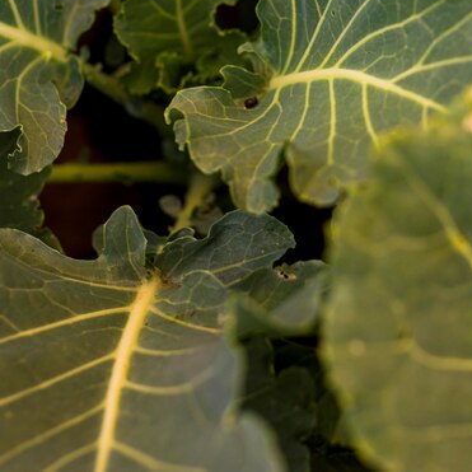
The picture puts the leaf stem located at (117, 173) at a depth of 0.742 meters.
The camera depth at pixel (31, 289) is 0.561 meters.
The depth of the leafy vegetable located at (178, 13) is 0.697 meters.
